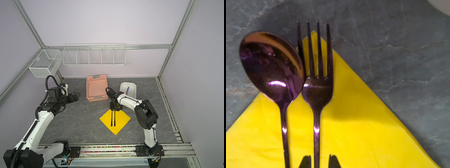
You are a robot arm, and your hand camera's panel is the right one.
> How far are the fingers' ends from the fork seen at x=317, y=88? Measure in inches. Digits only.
1.8
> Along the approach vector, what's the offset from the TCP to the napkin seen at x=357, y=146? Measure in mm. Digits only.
24
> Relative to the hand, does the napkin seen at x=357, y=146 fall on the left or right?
right
